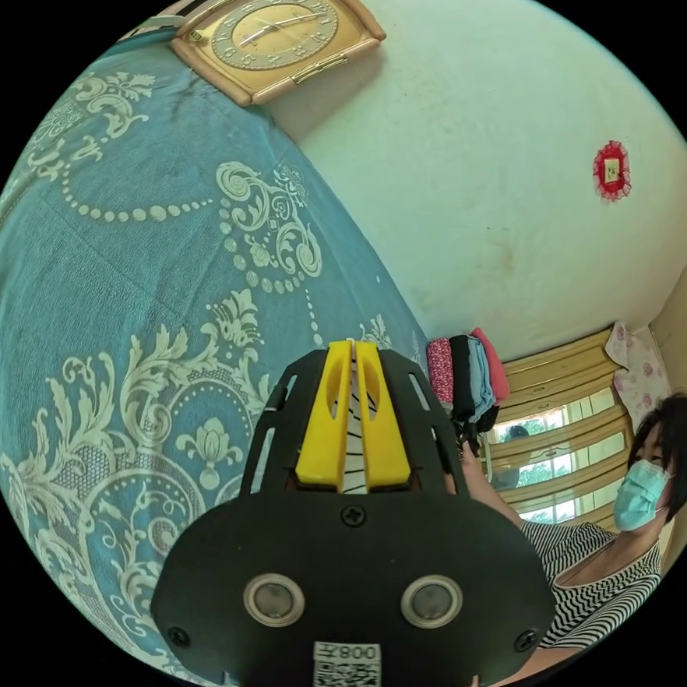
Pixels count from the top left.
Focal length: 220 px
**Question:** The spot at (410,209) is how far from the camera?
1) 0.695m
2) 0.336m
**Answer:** 1) 0.695m

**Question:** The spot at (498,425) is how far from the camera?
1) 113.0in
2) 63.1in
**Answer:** 2) 63.1in

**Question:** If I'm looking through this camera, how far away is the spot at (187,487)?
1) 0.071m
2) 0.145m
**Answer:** 2) 0.145m

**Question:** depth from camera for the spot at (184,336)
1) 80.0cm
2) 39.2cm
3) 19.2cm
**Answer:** 3) 19.2cm

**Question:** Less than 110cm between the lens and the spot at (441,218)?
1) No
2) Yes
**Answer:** 2) Yes

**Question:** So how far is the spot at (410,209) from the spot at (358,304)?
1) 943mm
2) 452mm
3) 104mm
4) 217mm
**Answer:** 2) 452mm

